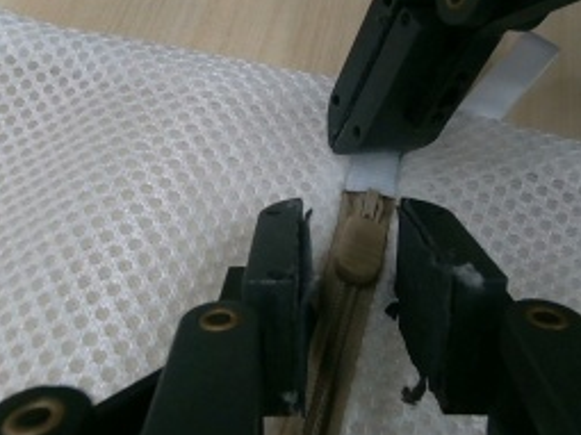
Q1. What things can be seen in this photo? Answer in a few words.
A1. White mesh fabric, tan zipper, black gripper parts, wooden surface

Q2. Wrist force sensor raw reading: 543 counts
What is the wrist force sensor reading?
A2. The wrist force sensor reads 543 counts.

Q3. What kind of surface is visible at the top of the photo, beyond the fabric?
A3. It is a light wood-coloured surface, like a tabletop.

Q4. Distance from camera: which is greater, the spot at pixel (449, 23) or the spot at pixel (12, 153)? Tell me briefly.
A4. Farther: the spot at pixel (12, 153)

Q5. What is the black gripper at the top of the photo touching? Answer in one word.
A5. Fabric

